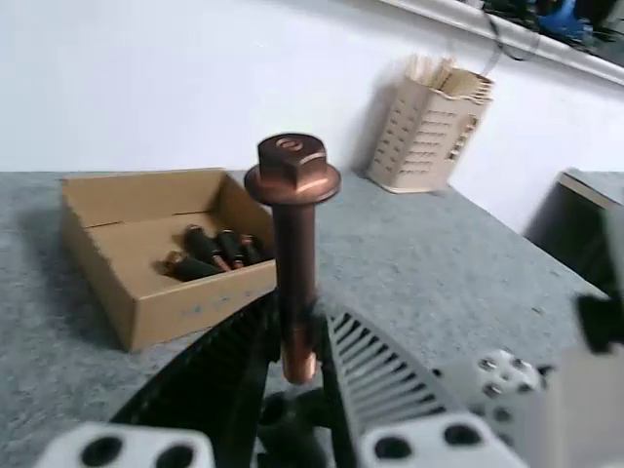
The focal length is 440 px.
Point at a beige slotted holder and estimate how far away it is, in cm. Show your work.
Pixel: (427, 127)
Edges: (399, 192), (457, 66)
Apparent size = sqrt((457 - 399)^2 + (192 - 66)^2) = 139 px
True size ≈ 20.1 cm
Distance from the camera = focal length * true size / apparent size = 440 * 20.1 / 139 = 63.6 cm
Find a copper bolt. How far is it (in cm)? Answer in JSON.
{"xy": [291, 253], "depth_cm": 11.0}
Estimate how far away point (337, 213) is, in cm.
56.1
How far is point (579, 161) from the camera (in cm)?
108.2
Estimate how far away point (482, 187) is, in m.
0.907
